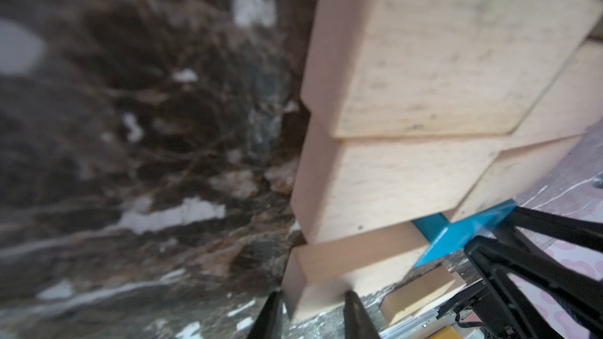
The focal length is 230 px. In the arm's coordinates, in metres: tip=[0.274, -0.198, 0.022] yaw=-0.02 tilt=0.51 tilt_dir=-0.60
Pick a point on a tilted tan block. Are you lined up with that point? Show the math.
Tilted tan block: pixel (348, 264)
Where the gripper would land: (314, 305)
Gap right in the image ≈ 0.013 m
Gap up in the image ≈ 0.024 m
Image right, in the arm's axes = (cos(yaw), sin(yaw)) = (cos(-0.02), sin(-0.02)) = (1.000, -0.020)
Image up, in the arm's axes = (-sin(yaw), cos(yaw)) = (0.020, 1.000)
Move = gap right * image right + gap up * image up = 0.013 * (1.000, -0.020) + 0.024 * (0.020, 1.000) = (0.013, 0.024) m
Goal = tip + move = (0.274, -0.198) + (0.013, 0.024) = (0.287, -0.174) m
Length of the move = sqrt(0.013^2 + 0.024^2) = 0.027 m
Lined up (within 0.02 m)? 0.027 >= 0.02, so no
